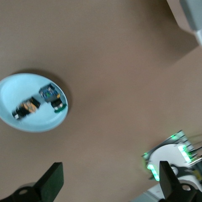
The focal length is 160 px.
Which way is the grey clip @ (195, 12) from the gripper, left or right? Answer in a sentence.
With respect to the fingers, the grey clip @ (195, 12) is located on the right.
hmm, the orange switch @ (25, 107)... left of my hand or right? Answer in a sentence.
Compared with the jaws, the orange switch @ (25, 107) is off to the left.
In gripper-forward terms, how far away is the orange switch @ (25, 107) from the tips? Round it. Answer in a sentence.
Along the gripper's pointing direction, the orange switch @ (25, 107) lies ahead of the fingertips by 27 cm.
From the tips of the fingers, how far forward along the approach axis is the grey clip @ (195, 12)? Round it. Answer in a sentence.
The grey clip @ (195, 12) lies ahead of the gripper tips, along the gripper axis, by 13 cm.
